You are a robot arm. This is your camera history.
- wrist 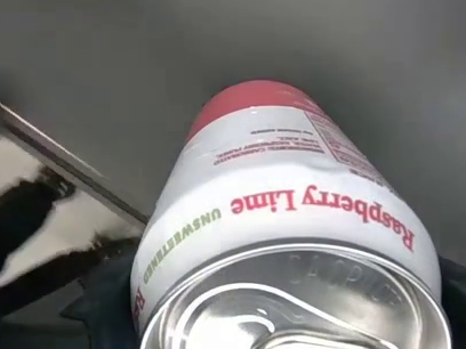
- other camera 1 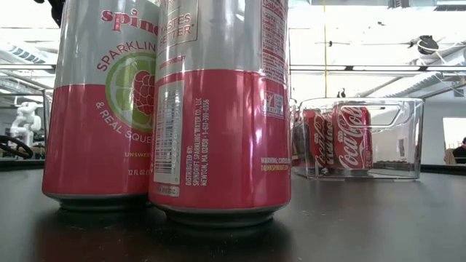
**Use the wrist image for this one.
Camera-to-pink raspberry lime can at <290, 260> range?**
0.062 m

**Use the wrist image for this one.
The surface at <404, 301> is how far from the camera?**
0.067 m

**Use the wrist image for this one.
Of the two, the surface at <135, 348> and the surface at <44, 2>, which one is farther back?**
the surface at <44, 2>

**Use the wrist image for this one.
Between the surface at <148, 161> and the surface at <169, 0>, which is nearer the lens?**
the surface at <169, 0>

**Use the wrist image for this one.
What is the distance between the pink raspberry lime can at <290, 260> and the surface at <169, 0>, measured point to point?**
0.205 m

